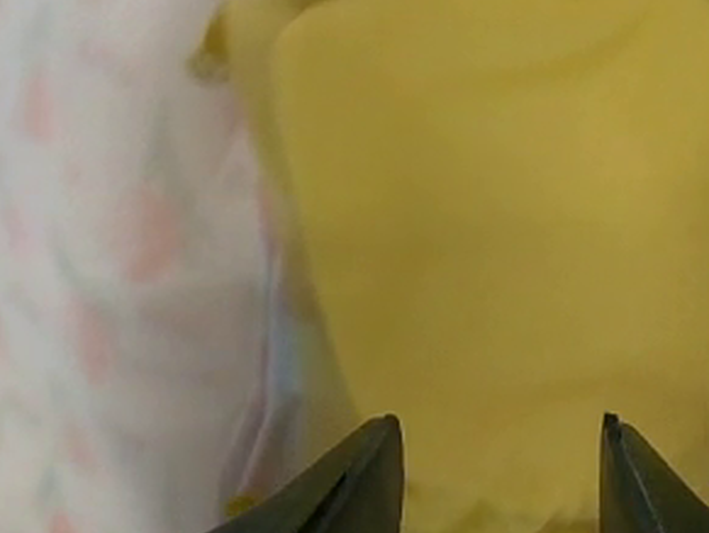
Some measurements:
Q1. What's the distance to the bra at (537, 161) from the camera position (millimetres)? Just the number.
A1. 215

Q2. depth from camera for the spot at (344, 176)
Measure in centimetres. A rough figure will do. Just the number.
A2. 24

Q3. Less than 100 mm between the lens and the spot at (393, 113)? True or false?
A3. false

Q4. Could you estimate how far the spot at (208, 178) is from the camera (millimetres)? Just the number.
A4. 302

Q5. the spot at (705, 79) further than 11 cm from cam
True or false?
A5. true

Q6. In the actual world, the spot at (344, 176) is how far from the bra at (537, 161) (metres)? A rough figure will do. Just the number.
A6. 0.05

